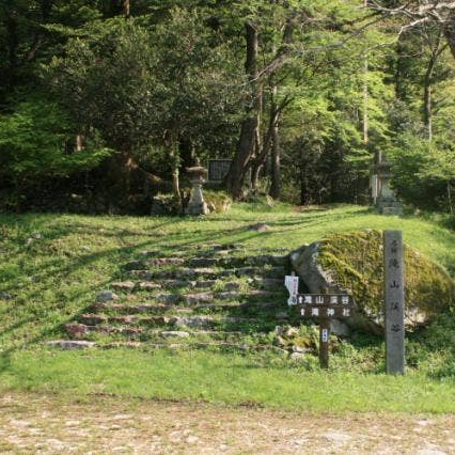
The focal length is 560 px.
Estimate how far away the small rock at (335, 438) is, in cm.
600.8
